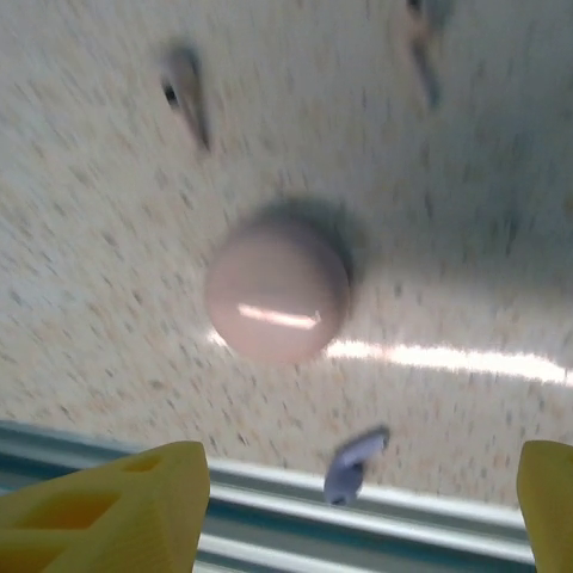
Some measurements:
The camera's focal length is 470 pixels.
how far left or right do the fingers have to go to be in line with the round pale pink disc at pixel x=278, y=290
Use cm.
That's 2.5 cm to the left.

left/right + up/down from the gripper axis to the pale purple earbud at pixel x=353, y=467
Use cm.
Go 0.2 cm to the left and 6.5 cm down.

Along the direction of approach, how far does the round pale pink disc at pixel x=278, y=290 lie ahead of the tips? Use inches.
About 2.4 in.

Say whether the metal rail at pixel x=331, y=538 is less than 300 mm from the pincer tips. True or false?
true

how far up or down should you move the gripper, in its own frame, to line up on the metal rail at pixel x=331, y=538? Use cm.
The gripper's vertical error to the metal rail at pixel x=331, y=538, expressed in its own frame, is 10.4 cm down.

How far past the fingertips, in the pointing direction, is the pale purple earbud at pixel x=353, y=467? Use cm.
Approx. 6.0 cm.

